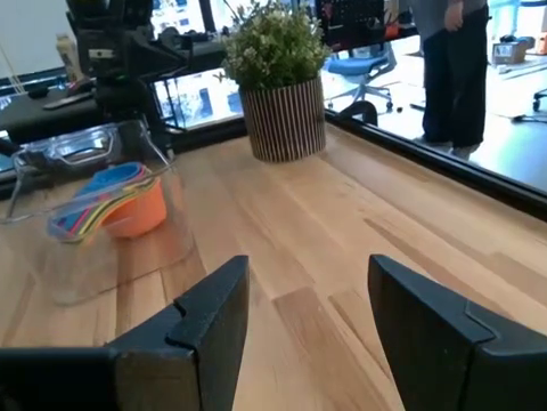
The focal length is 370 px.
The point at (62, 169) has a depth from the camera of 48cm.
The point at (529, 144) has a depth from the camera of 247cm.
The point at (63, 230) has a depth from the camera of 34cm.
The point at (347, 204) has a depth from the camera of 45cm.
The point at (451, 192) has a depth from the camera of 43cm.
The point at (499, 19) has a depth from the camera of 415cm.
